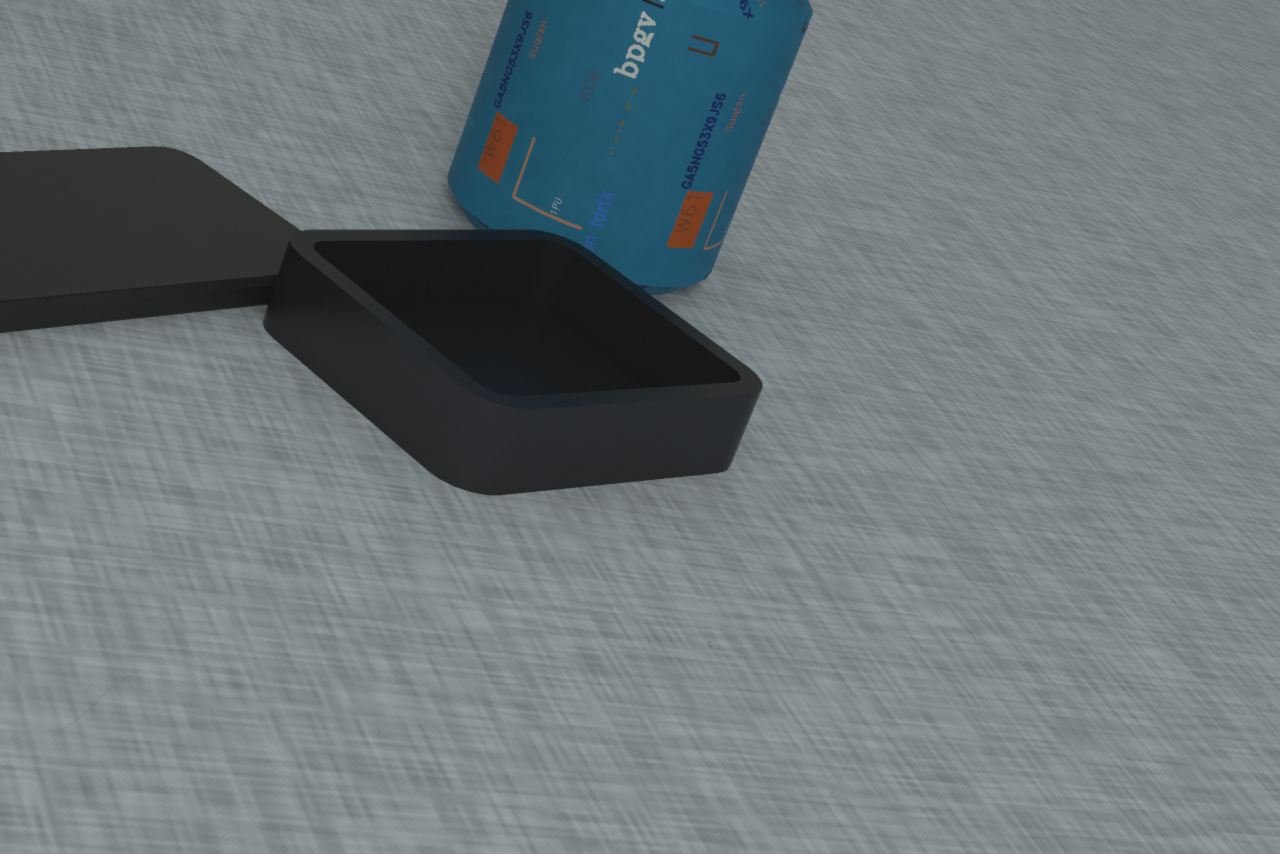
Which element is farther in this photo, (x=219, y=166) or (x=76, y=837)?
(x=219, y=166)

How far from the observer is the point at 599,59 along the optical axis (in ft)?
2.393

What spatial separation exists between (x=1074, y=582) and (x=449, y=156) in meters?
0.245

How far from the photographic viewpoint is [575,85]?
0.734 m

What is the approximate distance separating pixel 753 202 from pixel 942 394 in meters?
0.130

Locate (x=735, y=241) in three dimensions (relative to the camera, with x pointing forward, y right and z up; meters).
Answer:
(0.841, 0.030, 0.058)

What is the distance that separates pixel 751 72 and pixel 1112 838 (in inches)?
10.17

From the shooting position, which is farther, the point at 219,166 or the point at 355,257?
the point at 219,166

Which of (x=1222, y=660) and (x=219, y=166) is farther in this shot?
(x=219, y=166)

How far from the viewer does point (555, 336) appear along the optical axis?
70.9 centimetres

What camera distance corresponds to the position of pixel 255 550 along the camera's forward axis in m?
0.555

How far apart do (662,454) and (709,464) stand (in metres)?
0.020

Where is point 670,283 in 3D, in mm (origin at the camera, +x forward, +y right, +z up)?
(764, 9, 41)

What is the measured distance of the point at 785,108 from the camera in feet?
3.277

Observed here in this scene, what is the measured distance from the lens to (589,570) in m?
0.601

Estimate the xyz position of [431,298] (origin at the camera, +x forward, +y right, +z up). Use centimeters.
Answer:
(69.5, -5.4, 3.3)

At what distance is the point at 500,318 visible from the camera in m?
0.707

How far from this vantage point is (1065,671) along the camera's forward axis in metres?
0.641

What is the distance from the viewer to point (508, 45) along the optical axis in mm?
751

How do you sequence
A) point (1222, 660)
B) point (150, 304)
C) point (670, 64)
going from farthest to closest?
point (670, 64)
point (1222, 660)
point (150, 304)

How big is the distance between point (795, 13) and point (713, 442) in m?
0.144

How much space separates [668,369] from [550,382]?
3.3 centimetres

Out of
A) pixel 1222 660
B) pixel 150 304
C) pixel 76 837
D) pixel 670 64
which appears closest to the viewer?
pixel 76 837
